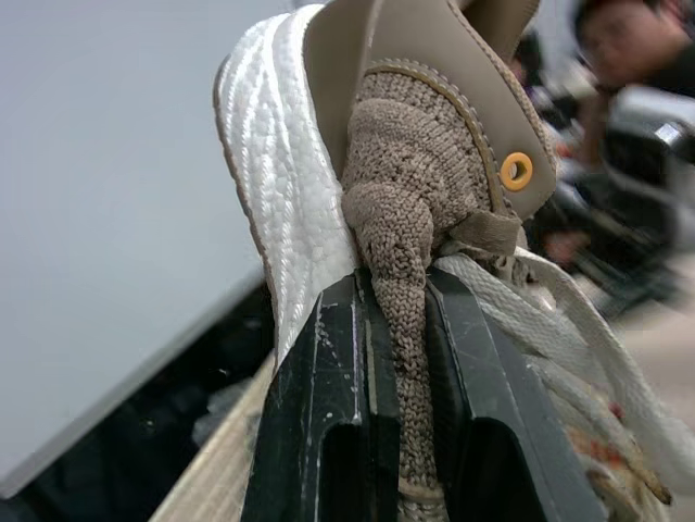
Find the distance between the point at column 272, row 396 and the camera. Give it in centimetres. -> About 6.4 centimetres
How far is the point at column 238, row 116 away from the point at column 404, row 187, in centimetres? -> About 6.3 centimetres
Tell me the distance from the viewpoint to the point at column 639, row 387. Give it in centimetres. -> About 9.7 centimetres
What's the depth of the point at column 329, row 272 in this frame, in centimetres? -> About 9.3 centimetres
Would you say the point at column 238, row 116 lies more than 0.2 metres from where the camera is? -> No
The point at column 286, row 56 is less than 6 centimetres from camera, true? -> No
